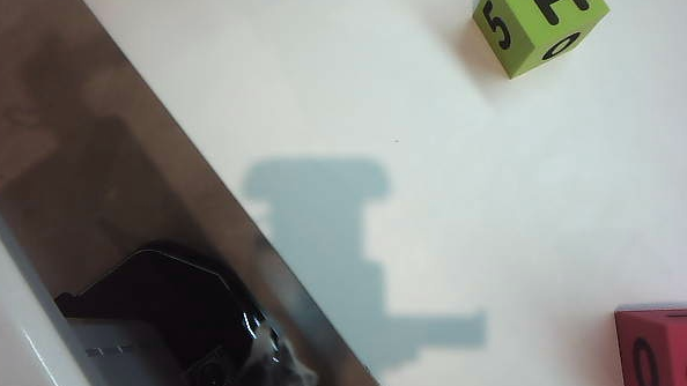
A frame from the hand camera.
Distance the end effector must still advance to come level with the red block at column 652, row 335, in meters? 0.125 meters
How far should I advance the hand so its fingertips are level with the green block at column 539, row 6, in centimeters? 24.6 centimeters
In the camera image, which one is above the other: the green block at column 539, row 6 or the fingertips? the green block at column 539, row 6
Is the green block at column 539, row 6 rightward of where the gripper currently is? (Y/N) Y
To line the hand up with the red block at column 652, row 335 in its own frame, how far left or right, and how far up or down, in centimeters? right 17.8 centimeters / down 14.3 centimeters
